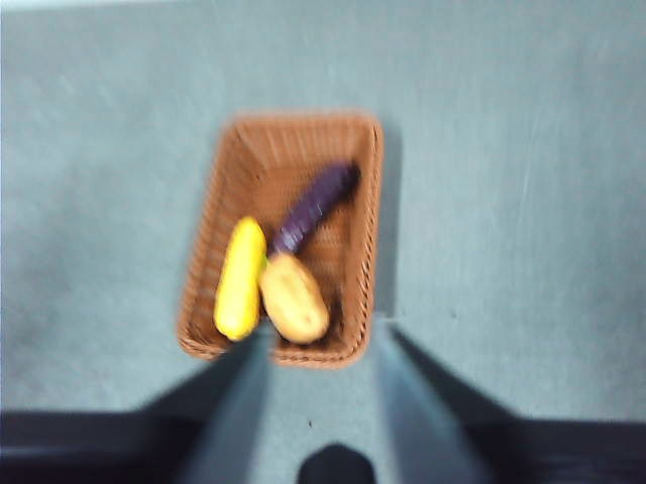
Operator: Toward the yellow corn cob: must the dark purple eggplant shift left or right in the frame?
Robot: Left
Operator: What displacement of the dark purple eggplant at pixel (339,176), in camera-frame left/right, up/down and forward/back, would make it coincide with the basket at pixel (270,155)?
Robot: Left 3.4 inches, up 1.4 inches and forward 2.3 inches
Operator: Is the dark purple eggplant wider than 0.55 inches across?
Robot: Yes
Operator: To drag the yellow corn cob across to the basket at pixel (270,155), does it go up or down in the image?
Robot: Up
